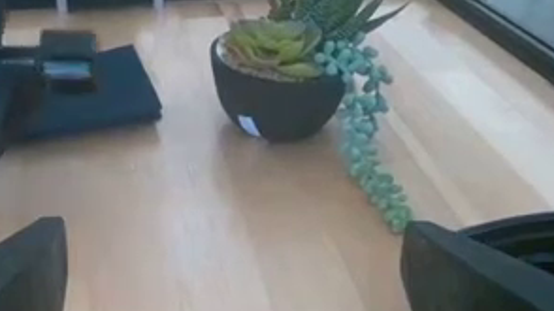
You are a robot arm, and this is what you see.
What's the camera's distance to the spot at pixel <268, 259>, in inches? 13.5 inches
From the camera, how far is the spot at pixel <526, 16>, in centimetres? 283.9 centimetres
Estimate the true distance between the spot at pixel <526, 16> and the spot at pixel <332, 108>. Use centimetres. 267.3 centimetres
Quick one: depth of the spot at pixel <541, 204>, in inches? 16.0 inches
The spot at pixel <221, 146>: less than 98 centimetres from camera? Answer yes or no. yes
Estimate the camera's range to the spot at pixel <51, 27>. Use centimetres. 61.0 centimetres
